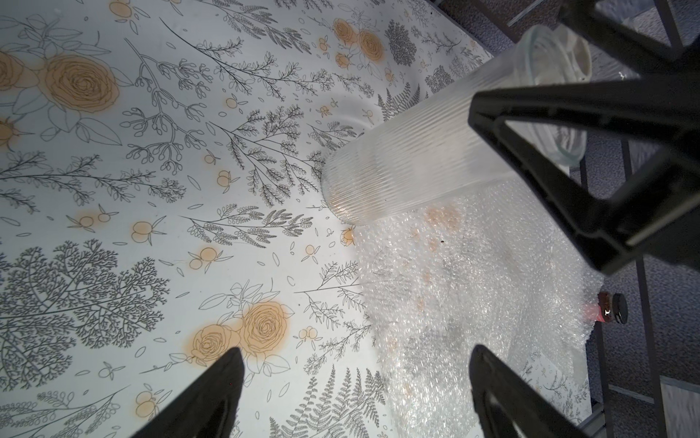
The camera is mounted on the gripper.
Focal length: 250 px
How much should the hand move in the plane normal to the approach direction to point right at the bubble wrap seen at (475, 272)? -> 7.6 in right, then 6.3 in down
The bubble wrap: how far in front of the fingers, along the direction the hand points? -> 9.8 in
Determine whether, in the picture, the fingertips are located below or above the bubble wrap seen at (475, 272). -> below
